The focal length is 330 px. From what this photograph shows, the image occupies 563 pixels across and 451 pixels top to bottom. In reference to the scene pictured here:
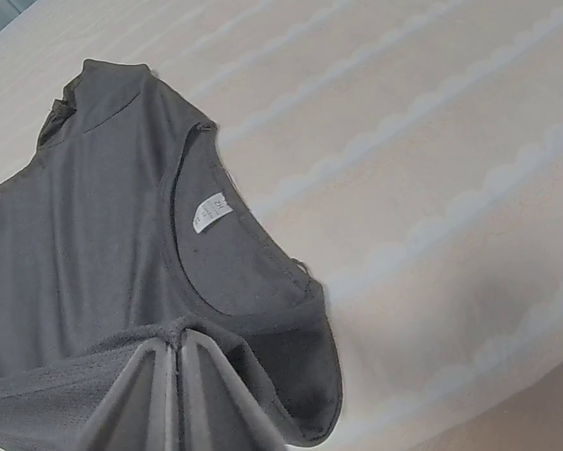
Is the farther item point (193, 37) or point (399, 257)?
point (193, 37)

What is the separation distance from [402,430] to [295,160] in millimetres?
183

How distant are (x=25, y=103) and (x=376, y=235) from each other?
1.918 ft

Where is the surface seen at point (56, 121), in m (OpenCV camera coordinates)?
(-0.288, -0.131, 0.352)

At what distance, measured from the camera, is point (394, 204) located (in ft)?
0.710

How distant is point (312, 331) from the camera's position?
19.6 centimetres

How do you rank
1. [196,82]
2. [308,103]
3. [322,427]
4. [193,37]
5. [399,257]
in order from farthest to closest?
[193,37]
[196,82]
[308,103]
[399,257]
[322,427]

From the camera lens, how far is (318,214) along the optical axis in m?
0.229

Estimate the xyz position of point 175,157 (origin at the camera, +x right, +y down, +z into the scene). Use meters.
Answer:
(-0.090, -0.058, 0.275)

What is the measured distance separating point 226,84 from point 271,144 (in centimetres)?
9.4

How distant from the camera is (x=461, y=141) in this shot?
8.59 inches

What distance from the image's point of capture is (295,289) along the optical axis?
209 millimetres

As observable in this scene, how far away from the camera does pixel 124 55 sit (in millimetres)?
390

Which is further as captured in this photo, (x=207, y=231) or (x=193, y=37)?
(x=193, y=37)

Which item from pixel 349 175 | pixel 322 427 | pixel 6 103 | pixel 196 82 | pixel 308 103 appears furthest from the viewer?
pixel 6 103

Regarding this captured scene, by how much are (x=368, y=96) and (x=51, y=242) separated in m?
0.316

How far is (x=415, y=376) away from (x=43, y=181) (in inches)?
15.48

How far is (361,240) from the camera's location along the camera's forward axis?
214 millimetres

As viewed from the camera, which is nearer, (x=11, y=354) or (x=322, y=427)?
(x=322, y=427)

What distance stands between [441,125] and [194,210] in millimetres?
189

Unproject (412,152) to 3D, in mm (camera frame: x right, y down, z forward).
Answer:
(90, -46, 226)

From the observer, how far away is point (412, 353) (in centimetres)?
18.3

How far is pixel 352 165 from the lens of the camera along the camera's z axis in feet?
0.774
